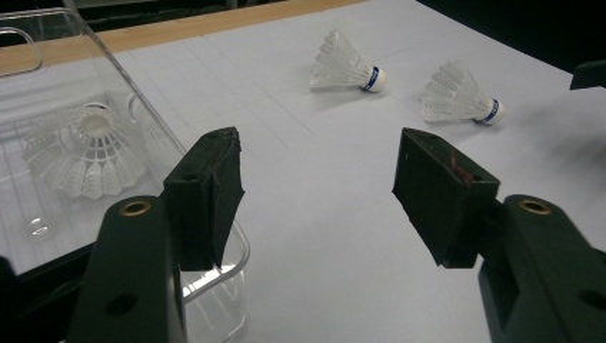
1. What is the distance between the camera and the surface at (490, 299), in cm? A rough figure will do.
7 centimetres.
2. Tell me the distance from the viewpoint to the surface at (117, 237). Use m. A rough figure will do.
0.06 metres.
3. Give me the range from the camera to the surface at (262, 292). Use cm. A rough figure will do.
18 centimetres.
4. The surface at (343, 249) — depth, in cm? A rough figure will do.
21 centimetres.
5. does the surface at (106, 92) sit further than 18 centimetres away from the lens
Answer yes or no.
Yes.
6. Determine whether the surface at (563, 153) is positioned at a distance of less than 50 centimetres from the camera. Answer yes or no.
Yes.
